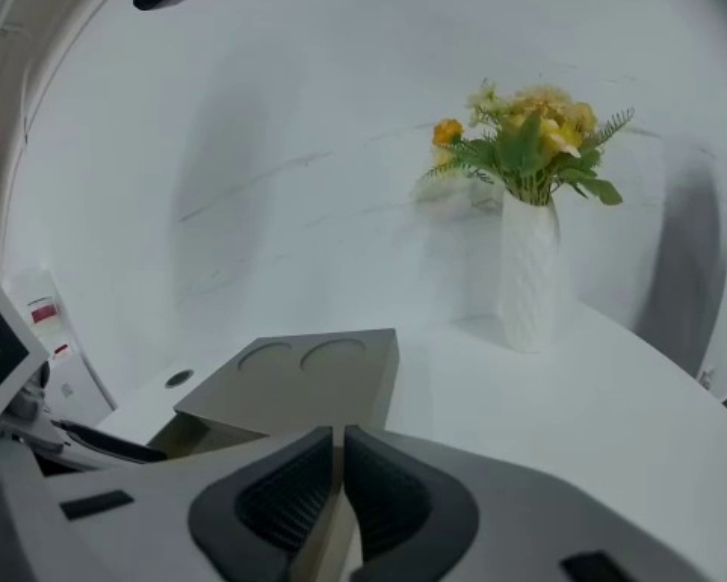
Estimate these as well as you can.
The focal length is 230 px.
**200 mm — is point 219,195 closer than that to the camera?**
No.

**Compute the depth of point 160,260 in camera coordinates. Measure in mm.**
404 mm.

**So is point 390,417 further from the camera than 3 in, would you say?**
Yes.

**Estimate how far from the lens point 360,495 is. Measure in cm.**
7.8 cm.

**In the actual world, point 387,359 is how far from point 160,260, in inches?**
20.9 in.

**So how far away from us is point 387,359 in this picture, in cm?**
22.3 cm.

